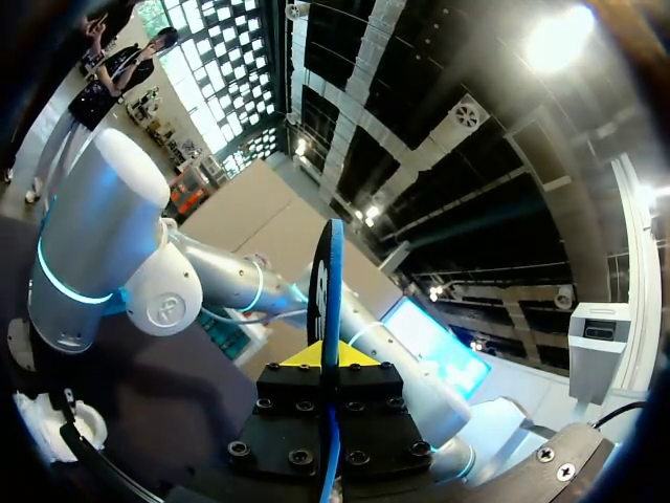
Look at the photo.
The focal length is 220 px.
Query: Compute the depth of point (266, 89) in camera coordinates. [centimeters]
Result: 612.1 cm
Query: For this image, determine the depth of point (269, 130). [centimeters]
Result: 746.0 cm
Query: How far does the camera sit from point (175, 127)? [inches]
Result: 185.0 in
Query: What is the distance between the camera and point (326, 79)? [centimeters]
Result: 472.4 cm
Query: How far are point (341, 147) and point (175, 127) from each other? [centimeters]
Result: 558.3 cm
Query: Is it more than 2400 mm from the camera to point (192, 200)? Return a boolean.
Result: True
